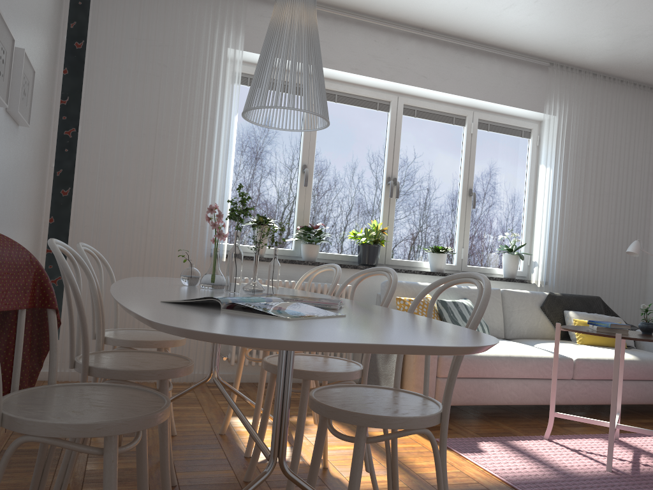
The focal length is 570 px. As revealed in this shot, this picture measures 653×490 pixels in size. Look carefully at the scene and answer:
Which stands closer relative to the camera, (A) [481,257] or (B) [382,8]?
(B) [382,8]

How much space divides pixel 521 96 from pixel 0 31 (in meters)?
4.24

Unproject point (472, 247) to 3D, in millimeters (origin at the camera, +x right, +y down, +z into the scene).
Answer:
(1330, -70, 5163)

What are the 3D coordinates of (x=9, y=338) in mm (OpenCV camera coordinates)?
(-862, 227, 1537)

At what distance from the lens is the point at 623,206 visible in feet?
17.5

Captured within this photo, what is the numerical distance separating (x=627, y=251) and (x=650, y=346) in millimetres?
851

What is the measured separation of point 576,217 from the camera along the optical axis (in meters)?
5.14

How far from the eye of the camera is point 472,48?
15.9 feet

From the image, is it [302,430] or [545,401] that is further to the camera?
[545,401]

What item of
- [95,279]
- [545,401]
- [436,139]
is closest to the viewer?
[95,279]

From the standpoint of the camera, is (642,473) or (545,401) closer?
(642,473)

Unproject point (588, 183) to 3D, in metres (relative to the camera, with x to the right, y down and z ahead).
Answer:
(2.41, -0.66, 5.20)

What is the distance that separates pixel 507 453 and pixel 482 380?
670 millimetres

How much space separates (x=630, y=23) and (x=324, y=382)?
12.1 ft

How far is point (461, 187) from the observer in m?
5.09

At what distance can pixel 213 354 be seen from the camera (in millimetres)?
2590

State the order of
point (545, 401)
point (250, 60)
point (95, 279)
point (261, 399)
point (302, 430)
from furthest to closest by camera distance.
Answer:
point (250, 60), point (545, 401), point (261, 399), point (95, 279), point (302, 430)

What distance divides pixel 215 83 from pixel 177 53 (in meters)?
0.32

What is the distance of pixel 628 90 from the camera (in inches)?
210

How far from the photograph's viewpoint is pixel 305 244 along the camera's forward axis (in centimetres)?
440

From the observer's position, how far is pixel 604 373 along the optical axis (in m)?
3.89

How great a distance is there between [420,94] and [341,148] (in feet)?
2.79

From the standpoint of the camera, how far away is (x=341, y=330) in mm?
1135
